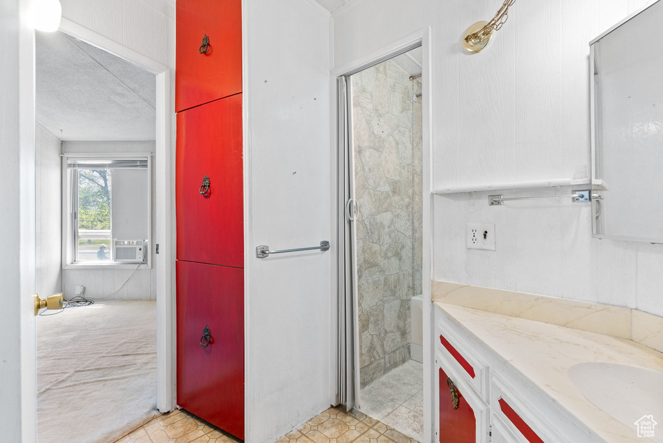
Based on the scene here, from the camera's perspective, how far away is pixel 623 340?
3.51 feet

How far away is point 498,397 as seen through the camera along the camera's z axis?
0.94m

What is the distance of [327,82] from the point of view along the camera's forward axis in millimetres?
2051

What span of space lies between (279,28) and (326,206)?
101 cm

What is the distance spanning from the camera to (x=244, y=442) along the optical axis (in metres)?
1.66

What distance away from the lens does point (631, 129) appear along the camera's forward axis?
1031 mm

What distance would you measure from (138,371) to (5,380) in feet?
7.40

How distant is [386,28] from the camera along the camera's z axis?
5.85 ft

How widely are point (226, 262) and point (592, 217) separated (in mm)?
1575

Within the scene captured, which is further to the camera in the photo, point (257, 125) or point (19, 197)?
point (257, 125)

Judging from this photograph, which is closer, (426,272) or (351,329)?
(426,272)

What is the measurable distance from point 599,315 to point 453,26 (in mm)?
1329

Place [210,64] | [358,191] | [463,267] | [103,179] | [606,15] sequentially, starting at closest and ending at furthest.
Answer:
[606,15], [463,267], [210,64], [358,191], [103,179]

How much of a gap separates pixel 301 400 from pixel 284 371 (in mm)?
232

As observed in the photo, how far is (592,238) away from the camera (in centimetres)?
117

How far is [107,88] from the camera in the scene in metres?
3.26

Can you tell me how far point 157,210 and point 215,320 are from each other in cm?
76

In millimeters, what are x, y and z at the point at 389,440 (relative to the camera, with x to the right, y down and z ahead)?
(303, 1141, 1732)

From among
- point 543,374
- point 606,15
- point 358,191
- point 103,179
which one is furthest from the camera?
point 103,179

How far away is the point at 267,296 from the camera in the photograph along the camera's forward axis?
171cm

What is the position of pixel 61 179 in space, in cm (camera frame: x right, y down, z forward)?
(-394, -62, 485)

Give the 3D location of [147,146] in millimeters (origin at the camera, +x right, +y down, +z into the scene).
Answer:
(-2740, -1122, 4934)

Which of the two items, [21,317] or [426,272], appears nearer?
[21,317]
